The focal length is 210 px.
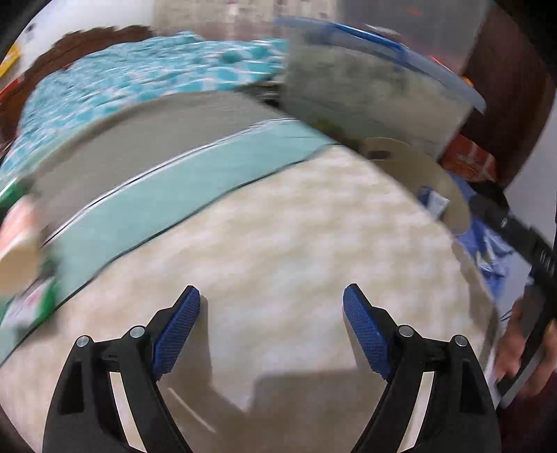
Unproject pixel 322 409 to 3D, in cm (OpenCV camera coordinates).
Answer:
(2.7, 9.6, 8.5)

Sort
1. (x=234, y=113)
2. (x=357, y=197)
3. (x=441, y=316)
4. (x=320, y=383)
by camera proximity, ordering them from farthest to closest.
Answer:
(x=234, y=113) → (x=357, y=197) → (x=441, y=316) → (x=320, y=383)

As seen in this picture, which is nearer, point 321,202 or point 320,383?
point 320,383

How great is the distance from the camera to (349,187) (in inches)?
7.50

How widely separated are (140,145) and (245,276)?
0.22 metres

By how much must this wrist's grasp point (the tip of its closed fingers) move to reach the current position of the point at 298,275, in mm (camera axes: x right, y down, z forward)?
(17, -8, 3)

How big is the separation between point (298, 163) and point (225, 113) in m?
0.16

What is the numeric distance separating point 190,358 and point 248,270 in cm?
6.5

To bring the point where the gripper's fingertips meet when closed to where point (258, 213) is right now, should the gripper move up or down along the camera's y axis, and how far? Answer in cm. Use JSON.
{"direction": "up", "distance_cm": 5.0}

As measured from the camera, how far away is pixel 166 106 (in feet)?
0.93

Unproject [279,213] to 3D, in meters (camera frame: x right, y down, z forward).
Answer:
(0.005, -0.015, 0.163)

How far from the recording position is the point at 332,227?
0.526ft

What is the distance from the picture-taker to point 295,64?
0.36 metres

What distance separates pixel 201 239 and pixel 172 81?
51.6 cm

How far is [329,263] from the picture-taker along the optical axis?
141mm

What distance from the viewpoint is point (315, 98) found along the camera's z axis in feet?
1.27

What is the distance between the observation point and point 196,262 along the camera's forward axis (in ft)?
0.43

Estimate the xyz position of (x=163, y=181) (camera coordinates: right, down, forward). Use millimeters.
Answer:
(-101, -48, 175)

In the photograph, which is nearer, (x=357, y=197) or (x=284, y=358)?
(x=284, y=358)

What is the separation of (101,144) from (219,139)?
191 mm

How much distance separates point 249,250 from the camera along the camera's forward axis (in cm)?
14.0

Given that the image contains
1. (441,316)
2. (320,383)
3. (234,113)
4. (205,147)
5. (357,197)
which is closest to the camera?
(320,383)

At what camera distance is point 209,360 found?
0.10 m

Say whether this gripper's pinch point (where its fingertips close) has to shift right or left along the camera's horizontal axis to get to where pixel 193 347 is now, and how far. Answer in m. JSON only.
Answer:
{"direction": "left", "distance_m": 0.043}

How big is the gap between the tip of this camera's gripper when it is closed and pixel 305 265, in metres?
0.03

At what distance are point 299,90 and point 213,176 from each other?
367 millimetres

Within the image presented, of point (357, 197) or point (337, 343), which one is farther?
point (357, 197)
